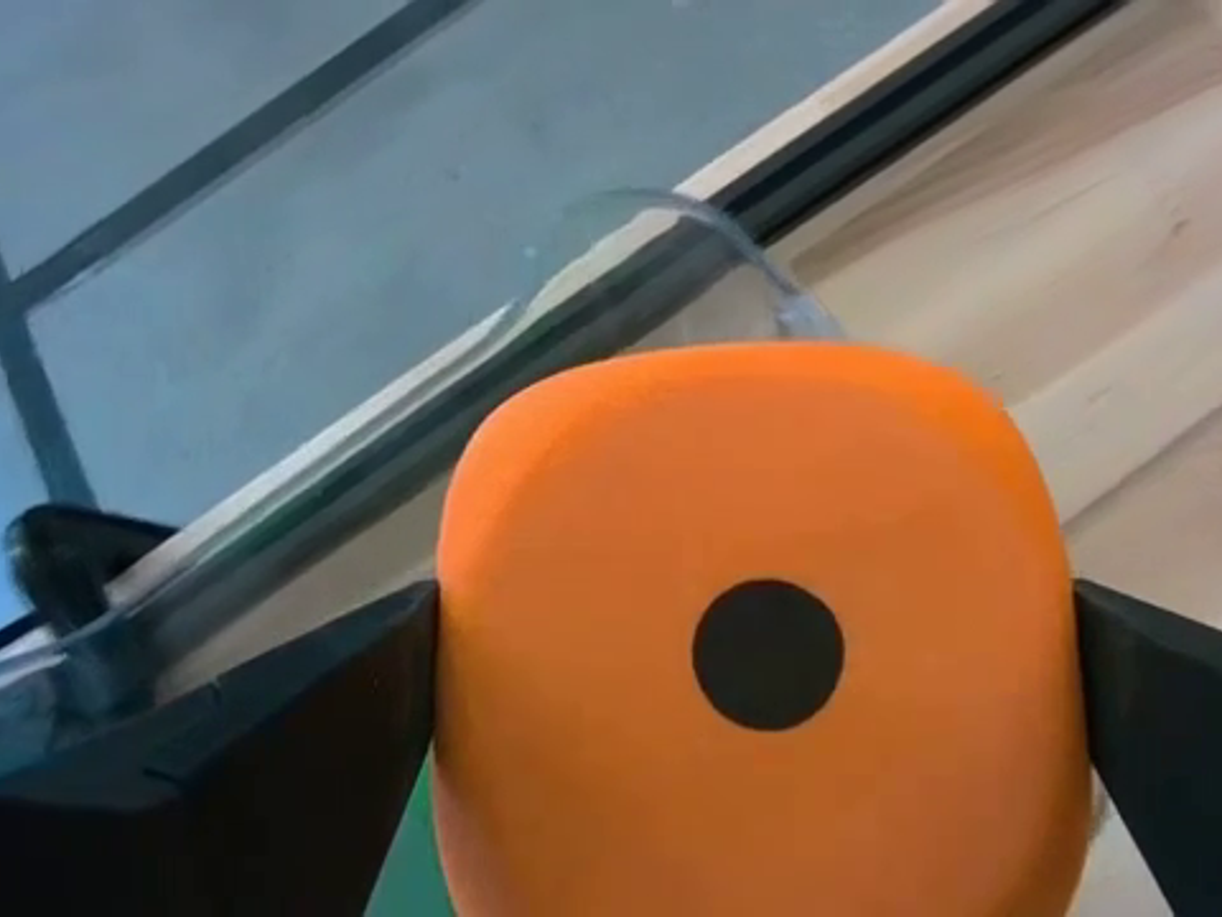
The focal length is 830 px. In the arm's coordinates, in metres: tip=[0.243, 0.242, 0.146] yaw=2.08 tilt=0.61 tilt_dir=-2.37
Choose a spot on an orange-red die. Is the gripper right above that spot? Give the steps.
Orange-red die: pixel (749, 513)
Going straight down, the gripper lands at: (755, 609)
Gap right in the image ≈ 0.002 m
Gap up in the image ≈ 0.010 m
Image right, in the arm's axes = (cos(yaw), sin(yaw)) = (cos(2.08), sin(2.08)) = (-0.487, 0.873)
Image up, in the arm's axes = (-sin(yaw), cos(yaw)) = (-0.873, -0.487)
Move = gap right × image right + gap up × image up = 0.002 × (-0.487, 0.873) + 0.010 × (-0.873, -0.487) = (-0.010, -0.003) m
Goal = tip + move = (0.243, 0.242) + (-0.010, -0.003) = (0.233, 0.239) m
Distance to move = √((-0.010)² + (-0.003)²) = 0.010 m
Lined up (within 0.02 m)? 0.010 < 0.02, so yes
